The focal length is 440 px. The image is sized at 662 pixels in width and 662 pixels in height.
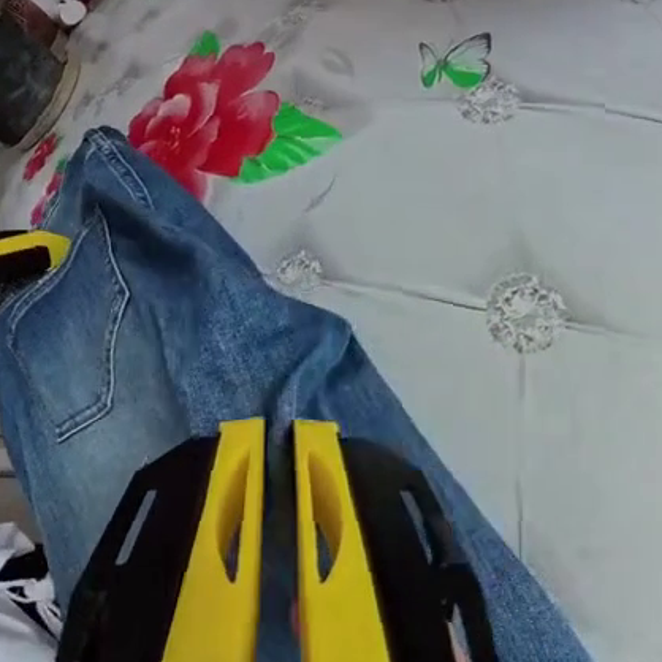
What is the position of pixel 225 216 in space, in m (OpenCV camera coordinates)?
(-0.072, -0.083, 0.309)

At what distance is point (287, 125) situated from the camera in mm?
304

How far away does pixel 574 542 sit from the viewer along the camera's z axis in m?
0.16

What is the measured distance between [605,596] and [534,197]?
0.591 feet

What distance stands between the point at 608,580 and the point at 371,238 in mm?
199

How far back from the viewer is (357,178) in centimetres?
26.3

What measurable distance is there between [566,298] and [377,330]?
0.301 feet

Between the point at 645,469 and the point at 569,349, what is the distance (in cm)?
5.9

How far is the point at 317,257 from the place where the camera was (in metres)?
0.26

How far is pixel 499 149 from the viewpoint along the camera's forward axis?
225 millimetres

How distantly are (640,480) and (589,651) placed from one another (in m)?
0.07

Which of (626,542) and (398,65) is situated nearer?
(626,542)

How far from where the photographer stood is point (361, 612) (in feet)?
0.21

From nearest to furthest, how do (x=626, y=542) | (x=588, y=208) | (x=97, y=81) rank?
(x=626, y=542), (x=588, y=208), (x=97, y=81)

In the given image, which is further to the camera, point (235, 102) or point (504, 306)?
point (235, 102)

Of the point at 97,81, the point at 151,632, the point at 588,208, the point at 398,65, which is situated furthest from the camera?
the point at 97,81

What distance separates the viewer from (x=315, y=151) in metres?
0.28

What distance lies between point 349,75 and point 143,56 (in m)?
0.34

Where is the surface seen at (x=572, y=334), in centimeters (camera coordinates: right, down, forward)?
(10.6, -0.2, 18.4)

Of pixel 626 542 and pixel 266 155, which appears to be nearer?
pixel 626 542

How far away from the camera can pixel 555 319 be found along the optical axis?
0.624 ft

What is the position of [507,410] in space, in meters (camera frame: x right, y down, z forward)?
(0.078, 0.032, 0.188)

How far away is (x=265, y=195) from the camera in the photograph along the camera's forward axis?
0.29 metres
